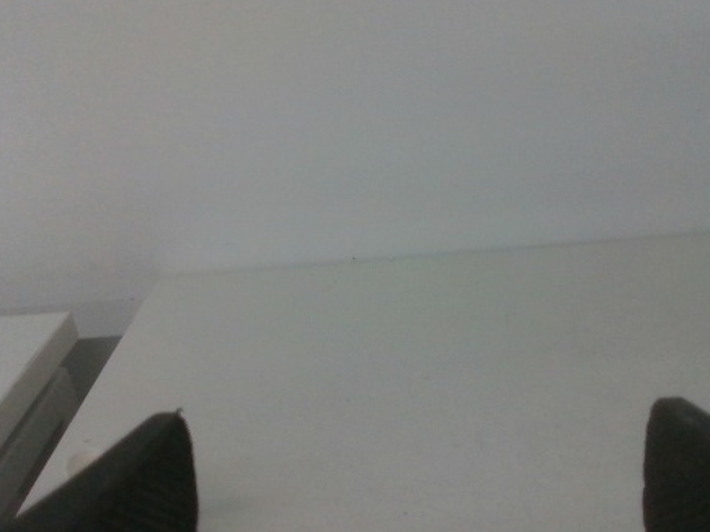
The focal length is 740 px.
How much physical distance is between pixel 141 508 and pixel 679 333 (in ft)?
1.505

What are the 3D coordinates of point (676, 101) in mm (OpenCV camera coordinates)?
(256, -131, 578)

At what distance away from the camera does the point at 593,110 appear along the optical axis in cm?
58.4

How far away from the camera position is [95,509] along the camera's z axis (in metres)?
0.087

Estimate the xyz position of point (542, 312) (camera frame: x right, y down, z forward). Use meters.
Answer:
(0.137, 0.034, 0.530)

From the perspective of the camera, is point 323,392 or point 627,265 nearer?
point 323,392

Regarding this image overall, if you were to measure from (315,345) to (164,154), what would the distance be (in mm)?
217

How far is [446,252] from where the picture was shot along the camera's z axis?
64.2 cm

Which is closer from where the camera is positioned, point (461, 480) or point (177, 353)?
point (461, 480)

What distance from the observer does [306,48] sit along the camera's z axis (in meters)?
0.574

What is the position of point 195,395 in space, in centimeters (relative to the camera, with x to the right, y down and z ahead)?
(-10.2, 8.3, 48.1)

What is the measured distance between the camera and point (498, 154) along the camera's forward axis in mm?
604

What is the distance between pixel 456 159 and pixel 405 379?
217 millimetres

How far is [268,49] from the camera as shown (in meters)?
0.577

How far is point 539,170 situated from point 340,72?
18.2cm

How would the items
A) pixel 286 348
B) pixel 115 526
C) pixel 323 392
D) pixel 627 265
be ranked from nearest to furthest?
1. pixel 115 526
2. pixel 323 392
3. pixel 286 348
4. pixel 627 265

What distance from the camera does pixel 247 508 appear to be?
382 millimetres

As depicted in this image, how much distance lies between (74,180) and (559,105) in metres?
0.402

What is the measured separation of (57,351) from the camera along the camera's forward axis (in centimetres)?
59.3

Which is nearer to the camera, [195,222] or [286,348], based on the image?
[286,348]

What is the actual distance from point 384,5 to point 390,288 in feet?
0.708

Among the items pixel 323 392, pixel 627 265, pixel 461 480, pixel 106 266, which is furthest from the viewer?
pixel 106 266

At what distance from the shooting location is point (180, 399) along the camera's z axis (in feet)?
1.579
